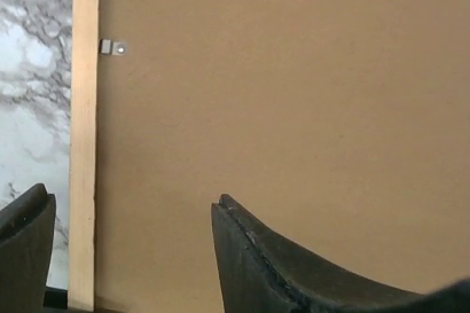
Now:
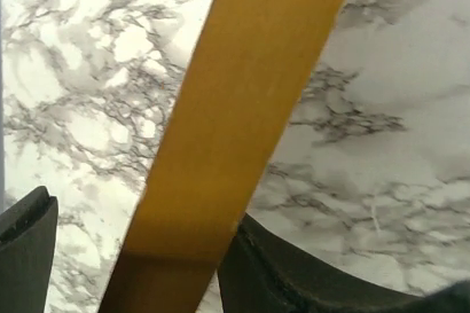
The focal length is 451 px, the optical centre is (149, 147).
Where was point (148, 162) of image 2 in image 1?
[72, 94]
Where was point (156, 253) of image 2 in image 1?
moved
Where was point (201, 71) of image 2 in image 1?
moved
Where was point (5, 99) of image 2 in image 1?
out of view
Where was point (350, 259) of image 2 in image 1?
[299, 220]
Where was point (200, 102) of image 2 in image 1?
moved
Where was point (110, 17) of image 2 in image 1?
out of view
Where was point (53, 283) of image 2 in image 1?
out of view
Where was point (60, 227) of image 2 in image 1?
out of view
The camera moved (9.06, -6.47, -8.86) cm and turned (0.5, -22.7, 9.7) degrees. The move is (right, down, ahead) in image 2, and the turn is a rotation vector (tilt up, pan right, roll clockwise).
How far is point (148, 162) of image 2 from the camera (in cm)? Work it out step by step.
In image 1: (72, 94)
Lens distortion: small
With the camera's turn undone = (72, 94) rotated by (-0.5, 22.7, -9.7) degrees = (245, 96)
Parallax in x = 245 - 148 = 97 px
Pixels from centre = 245 - 149 = 96 px
Depth = (focal length * move right - pixels from centre * move ahead) / parallax = (451 * 9.06 - 96 * (-8.86)) / 97 = (4086.06 - (-850.56)) / 97 = 4936.62 / 97 = 50.9 cm
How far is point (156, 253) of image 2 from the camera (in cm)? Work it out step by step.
In image 1: it moved, so can't triangulate
Estimated depth ≈ 10.9 cm
